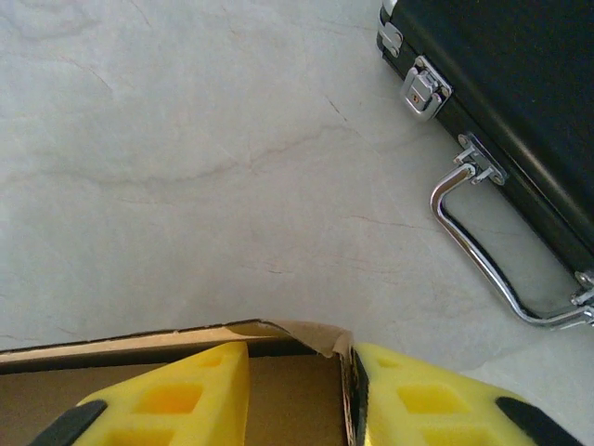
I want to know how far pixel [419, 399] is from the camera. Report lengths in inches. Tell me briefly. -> Looking through the camera, pixel [419, 399] is about 2.8 in away.
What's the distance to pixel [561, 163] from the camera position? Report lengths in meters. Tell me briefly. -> The camera is separated from pixel [561, 163] by 0.162 m.
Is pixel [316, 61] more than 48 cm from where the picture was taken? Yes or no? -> no
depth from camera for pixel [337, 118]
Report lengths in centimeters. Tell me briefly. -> The estimated depth of pixel [337, 118] from the camera is 24.0 cm.
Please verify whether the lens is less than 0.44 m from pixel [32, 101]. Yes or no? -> yes
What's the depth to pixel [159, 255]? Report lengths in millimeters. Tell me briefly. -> Pixel [159, 255] appears at a camera distance of 246 mm.
